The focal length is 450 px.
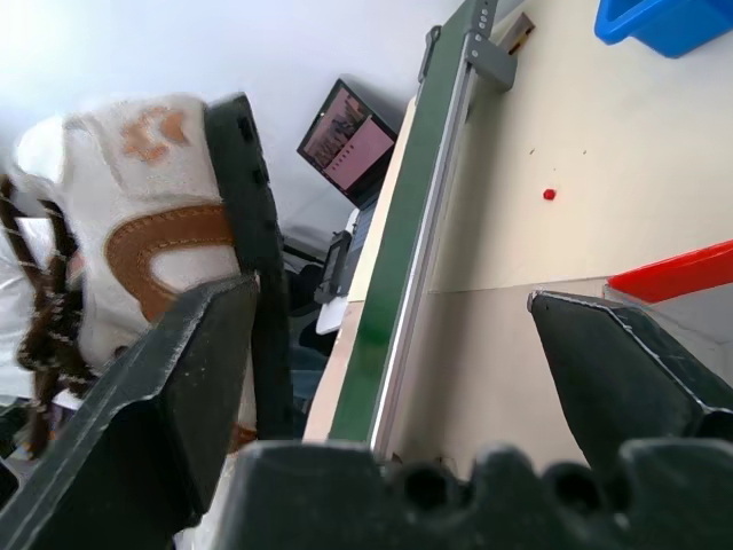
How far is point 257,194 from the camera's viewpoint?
0.372ft

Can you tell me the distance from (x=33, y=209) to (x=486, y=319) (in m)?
0.343

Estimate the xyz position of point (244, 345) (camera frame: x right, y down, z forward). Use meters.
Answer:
(-0.027, 0.016, 0.104)

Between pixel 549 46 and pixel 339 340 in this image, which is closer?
pixel 549 46

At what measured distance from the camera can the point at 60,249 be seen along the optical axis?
0.116 metres

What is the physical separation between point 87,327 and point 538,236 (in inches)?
13.38

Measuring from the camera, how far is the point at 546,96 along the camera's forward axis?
0.436 meters

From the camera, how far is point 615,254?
11.73 inches

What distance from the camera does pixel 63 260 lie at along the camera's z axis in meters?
0.117

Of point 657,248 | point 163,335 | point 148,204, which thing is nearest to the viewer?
point 163,335

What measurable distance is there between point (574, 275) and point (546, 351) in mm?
250

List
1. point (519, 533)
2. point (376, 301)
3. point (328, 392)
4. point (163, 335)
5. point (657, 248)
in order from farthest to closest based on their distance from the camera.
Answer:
point (328, 392) → point (376, 301) → point (657, 248) → point (163, 335) → point (519, 533)

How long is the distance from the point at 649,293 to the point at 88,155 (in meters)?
0.191

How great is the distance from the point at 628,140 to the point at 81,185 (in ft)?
1.139

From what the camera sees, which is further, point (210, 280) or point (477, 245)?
point (477, 245)

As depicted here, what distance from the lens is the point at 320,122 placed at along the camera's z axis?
0.991 meters

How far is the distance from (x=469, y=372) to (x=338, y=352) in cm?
32.9

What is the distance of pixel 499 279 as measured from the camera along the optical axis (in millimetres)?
399

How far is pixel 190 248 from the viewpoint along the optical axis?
0.110 metres

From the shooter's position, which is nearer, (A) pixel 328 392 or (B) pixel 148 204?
(B) pixel 148 204

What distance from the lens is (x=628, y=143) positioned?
1.061 feet

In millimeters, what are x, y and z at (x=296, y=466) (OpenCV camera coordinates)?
(-7, 21, 50)

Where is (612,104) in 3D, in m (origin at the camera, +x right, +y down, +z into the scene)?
(0.196, -0.133, 0.352)
